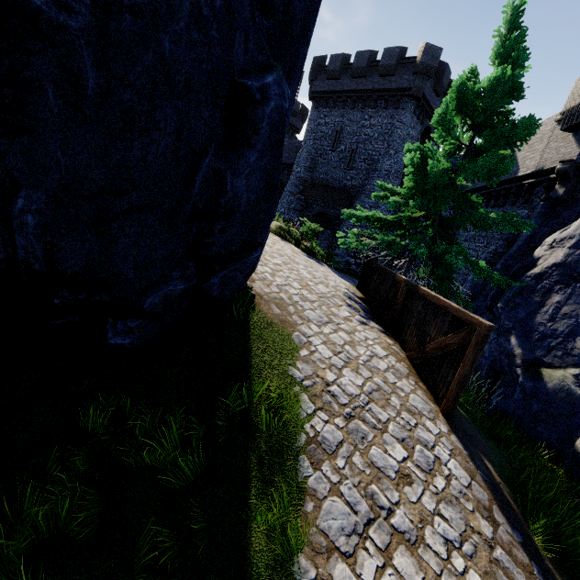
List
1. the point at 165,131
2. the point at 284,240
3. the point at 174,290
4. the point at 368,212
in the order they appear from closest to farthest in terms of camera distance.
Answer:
1. the point at 165,131
2. the point at 174,290
3. the point at 368,212
4. the point at 284,240

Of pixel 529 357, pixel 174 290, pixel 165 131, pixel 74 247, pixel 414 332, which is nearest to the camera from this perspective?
pixel 165 131

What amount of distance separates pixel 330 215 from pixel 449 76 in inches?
547

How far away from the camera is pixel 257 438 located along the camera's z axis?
410 centimetres

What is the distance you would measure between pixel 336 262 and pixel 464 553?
511 inches

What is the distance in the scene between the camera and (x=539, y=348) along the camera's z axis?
27.5 ft

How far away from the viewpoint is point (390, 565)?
3227mm

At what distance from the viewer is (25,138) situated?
6.37 ft

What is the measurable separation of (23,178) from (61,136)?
42 cm

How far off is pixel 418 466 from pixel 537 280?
8375mm

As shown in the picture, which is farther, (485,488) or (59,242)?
(485,488)

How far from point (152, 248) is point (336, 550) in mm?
3934

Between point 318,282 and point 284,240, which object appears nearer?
point 318,282

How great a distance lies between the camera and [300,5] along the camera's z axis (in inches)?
128

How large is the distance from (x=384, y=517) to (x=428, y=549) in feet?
1.77

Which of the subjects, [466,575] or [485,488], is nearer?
[466,575]

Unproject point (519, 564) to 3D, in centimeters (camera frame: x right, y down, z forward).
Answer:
(289, 346, 369)

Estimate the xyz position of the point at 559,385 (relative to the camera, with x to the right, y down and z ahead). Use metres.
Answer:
(6.95, 2.48, 7.56)

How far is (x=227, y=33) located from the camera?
2.44 m

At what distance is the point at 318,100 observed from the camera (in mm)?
27268

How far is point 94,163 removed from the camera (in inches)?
90.3

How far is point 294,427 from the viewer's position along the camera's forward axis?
433cm

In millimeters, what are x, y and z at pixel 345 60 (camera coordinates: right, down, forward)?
(4771, -19699, 25098)
